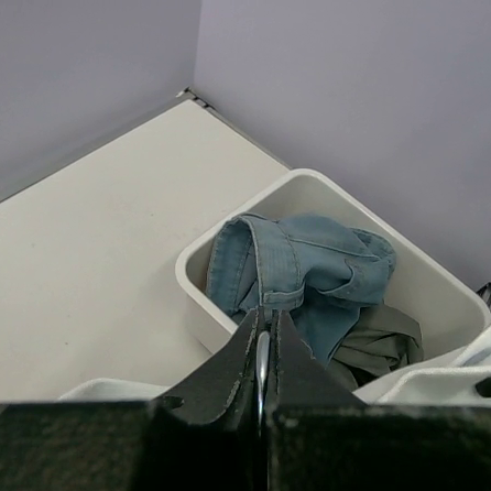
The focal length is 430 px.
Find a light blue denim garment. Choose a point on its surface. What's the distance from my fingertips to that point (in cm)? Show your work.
Where the fingertips would meet: pixel (272, 319), depth ≈ 14.9 cm
Light blue denim garment: pixel (317, 269), depth ≈ 46.0 cm
Ahead = object depth - fingertip depth = 46.0 - 14.9 = 31.1 cm
Right of the fingertips ≈ 3.7 cm
Down from the fingertips ≈ -1.7 cm
Total distance = √(ahead² + right² + down²) = √(31.1² + 3.7² + (-1.7)²) = 31.4 cm
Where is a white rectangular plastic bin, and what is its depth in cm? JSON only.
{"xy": [451, 314], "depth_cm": 61.5}
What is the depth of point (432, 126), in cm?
70.3
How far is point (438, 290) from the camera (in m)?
0.610
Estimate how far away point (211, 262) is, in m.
0.526
